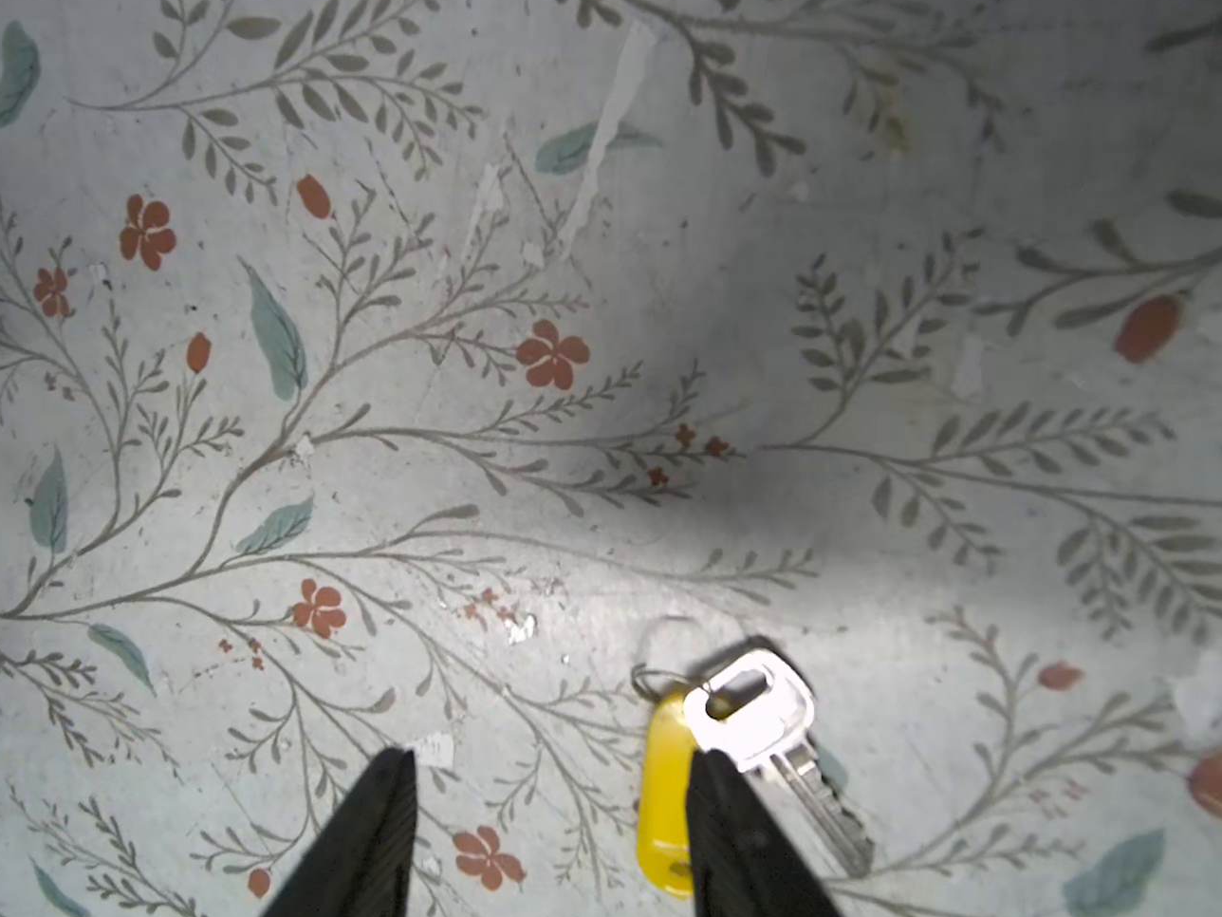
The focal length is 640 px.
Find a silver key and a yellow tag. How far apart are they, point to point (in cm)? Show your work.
Silver key: at (760, 732), depth ≈ 13.5 cm
Yellow tag: at (672, 748), depth ≈ 14.1 cm
Difference in the image plane ≈ 1.9 cm
Depth difference = 14.1 - 13.5 = 0.6 cm
Straight-line distance = √(difference in the image plane² + depth difference²) = √(1.9² + 0.6²) = 2.0 cm
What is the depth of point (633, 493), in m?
0.135
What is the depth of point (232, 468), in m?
0.162
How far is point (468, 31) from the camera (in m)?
0.125
